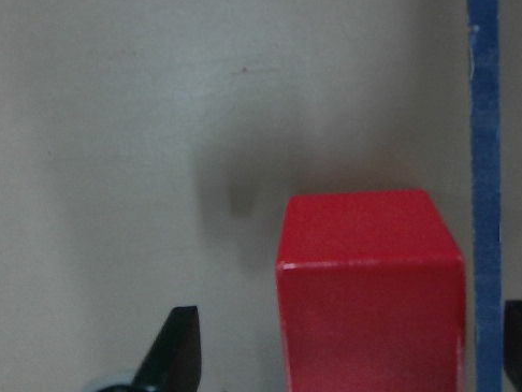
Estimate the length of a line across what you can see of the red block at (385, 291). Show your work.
Physical size ~ 4.8 cm
Endpoints: (277, 291), (465, 291)
Apparent size = 465 - 277 = 188 px
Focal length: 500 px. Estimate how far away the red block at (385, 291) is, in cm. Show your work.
Depth = focal length * physical size / apparent size = 500 * 4.8 / 188 = 12.8 cm
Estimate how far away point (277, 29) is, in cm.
16.3
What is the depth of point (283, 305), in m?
0.13
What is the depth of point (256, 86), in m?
0.17
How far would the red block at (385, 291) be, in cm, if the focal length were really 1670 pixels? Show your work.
Depth = focal length * physical size / apparent size = 1670 * 4.8 / 188 = 42.6 cm
